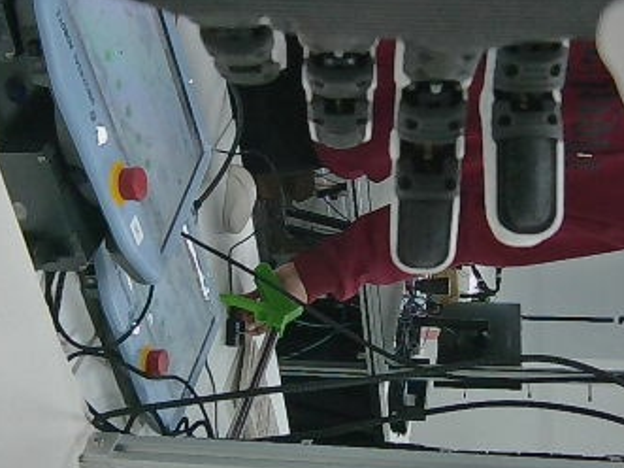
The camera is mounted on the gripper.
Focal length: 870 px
the spot at (x=85, y=446) depth (inches): 27.6
depth gap the spot at (x=255, y=348) vs the spot at (x=97, y=178) (inches): 26.8
point-to-point distance the spot at (x=225, y=310)–the spot at (x=581, y=21) (inches): 44.3
the spot at (x=581, y=21) z-depth (inches): 3.5
